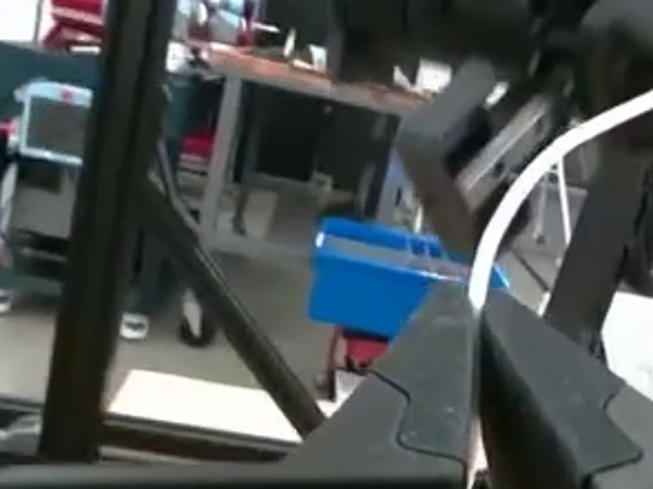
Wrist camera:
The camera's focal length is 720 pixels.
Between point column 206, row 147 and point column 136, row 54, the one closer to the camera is point column 136, row 54.
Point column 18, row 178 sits 2379 mm from the camera.
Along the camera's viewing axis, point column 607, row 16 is 200 mm out.
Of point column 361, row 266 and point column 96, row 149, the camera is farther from point column 361, row 266.
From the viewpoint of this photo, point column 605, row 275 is 539 mm away.
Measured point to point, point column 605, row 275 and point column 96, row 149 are 380 mm apart.
